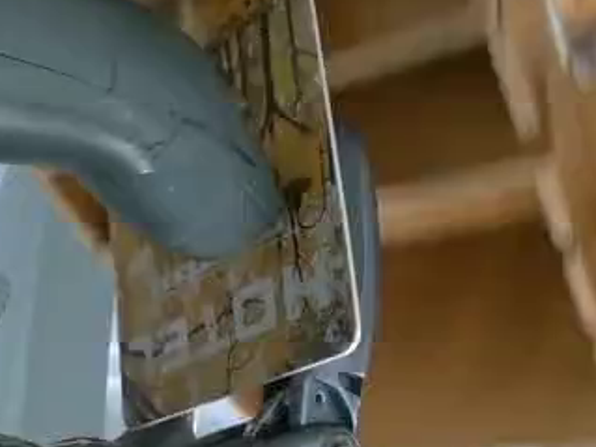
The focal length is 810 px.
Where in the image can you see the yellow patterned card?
(230, 324)

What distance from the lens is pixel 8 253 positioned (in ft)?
4.37

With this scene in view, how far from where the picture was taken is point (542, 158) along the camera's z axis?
0.16 m

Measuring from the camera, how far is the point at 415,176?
17.5 cm

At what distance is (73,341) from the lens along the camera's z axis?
1.32m

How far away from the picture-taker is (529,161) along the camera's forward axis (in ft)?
0.54

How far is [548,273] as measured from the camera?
22.9cm

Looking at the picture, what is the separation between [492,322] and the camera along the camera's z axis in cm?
23.0

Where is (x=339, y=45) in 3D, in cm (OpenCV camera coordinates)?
(0.8, -3.5, 16.3)

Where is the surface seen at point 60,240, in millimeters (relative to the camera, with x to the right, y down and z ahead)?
(-400, 29, 1345)

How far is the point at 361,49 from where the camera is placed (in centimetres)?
16.1
